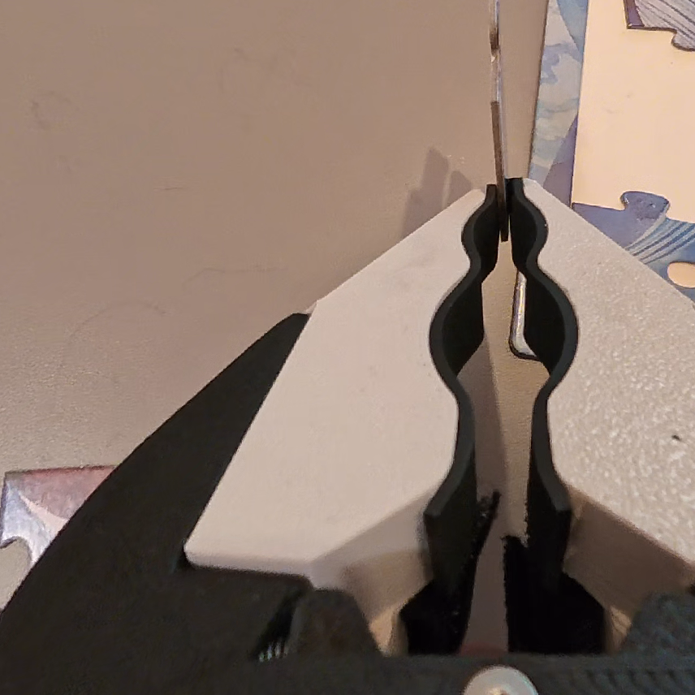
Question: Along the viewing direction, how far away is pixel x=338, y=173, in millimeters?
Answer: Its depth is about 190 millimeters.

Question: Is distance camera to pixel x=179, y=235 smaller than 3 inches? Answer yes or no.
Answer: no

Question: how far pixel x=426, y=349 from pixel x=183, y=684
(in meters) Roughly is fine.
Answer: It comes to 0.04 meters.

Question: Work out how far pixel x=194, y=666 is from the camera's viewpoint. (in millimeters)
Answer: About 64 millimeters.

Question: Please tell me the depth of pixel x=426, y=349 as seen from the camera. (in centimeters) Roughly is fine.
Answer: 9 centimeters, roughly.

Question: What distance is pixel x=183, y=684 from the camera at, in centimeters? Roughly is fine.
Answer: Roughly 6 centimeters from the viewpoint.

